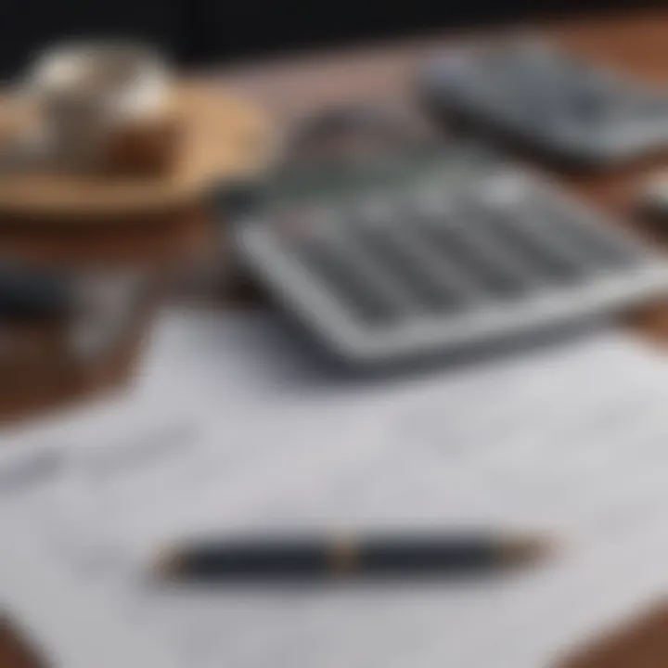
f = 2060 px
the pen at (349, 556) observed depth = 736mm
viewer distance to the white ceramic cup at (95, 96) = 1088mm
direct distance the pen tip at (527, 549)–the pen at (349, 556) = 64mm
